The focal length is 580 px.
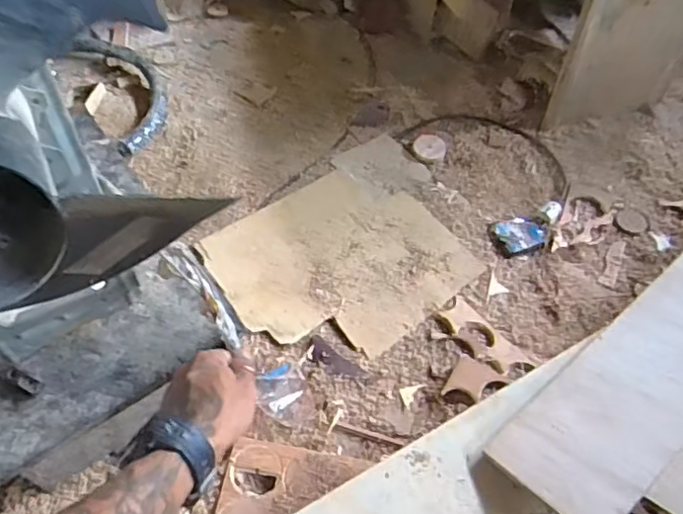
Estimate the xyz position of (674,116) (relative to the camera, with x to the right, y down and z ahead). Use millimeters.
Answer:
(743, -314, 1289)

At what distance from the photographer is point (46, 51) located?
0.321 meters

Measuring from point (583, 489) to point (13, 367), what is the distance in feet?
2.074

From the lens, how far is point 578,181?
1137mm

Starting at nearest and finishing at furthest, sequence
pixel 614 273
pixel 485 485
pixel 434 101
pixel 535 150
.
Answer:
pixel 485 485, pixel 614 273, pixel 535 150, pixel 434 101

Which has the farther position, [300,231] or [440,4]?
[440,4]

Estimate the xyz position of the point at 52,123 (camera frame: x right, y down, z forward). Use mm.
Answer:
(-199, -92, 399)

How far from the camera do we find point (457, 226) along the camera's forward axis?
3.437ft

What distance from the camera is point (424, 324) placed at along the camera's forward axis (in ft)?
3.006

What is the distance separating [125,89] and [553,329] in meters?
1.088

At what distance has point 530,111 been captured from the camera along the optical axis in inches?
49.44

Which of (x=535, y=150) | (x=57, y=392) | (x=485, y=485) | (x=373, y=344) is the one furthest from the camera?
(x=535, y=150)

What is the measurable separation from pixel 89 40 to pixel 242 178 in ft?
2.187

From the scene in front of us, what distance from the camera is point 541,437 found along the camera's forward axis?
74.6cm

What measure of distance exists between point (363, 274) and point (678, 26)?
812 mm

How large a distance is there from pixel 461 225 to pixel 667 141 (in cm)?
54.7

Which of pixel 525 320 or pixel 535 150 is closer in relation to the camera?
pixel 525 320

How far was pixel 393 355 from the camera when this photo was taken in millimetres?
888

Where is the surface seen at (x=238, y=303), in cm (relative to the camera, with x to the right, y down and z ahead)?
(-16.8, 7.6, 93.9)

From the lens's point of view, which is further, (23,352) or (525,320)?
(525,320)

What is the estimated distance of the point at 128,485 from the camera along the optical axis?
37.1 centimetres

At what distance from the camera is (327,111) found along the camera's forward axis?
4.304 ft

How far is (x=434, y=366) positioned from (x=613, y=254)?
0.418 m
